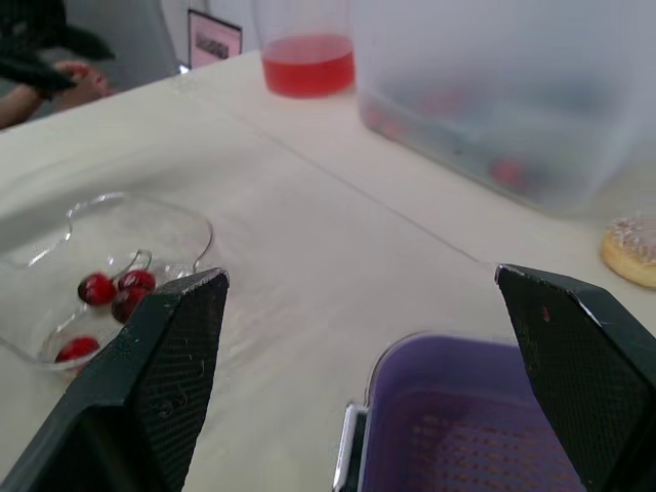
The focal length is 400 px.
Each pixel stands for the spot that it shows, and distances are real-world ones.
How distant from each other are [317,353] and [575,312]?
0.835 ft

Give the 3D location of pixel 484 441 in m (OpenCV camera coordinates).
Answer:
(0.091, 0.115, 0.237)

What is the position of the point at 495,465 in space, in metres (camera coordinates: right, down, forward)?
(0.095, 0.126, 0.229)

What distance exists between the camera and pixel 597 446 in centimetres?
6.6

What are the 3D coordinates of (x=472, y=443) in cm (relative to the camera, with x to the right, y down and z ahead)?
(8.4, 11.6, 23.7)

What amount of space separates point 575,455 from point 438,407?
0.606 ft

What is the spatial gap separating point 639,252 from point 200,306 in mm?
366

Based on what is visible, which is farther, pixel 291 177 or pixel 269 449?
pixel 291 177

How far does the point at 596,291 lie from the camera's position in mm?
74

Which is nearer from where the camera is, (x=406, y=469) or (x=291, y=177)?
(x=406, y=469)

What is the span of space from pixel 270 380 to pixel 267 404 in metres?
0.02

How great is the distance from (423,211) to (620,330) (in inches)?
14.51

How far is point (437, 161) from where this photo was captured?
48.6cm

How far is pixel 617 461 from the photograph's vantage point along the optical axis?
62 mm

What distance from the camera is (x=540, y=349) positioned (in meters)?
0.08

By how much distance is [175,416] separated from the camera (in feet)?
0.22

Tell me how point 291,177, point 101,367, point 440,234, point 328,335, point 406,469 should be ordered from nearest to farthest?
point 101,367
point 406,469
point 328,335
point 440,234
point 291,177

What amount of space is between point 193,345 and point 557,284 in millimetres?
71

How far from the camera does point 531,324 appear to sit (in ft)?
0.29

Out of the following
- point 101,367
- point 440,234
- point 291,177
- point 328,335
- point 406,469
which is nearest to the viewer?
point 101,367

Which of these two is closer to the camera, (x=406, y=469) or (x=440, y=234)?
(x=406, y=469)

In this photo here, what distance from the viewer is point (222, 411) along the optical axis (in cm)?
28.1

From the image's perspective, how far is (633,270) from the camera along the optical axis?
1.060 feet
